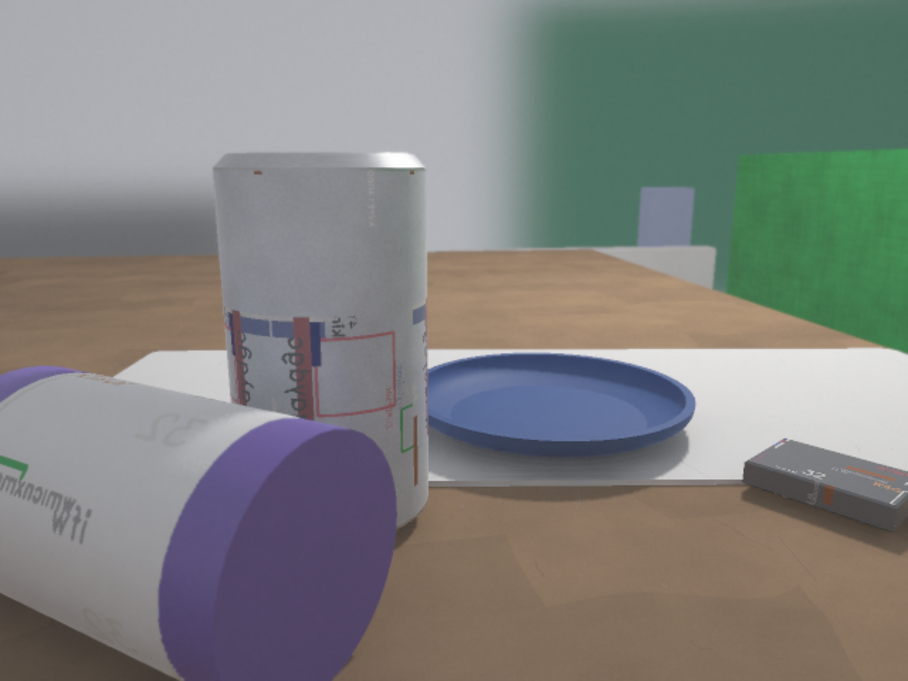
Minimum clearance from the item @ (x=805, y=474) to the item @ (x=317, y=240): 12 cm
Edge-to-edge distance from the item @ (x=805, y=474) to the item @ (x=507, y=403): 3 cm
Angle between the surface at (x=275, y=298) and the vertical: 0 degrees
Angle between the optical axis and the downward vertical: 76 degrees
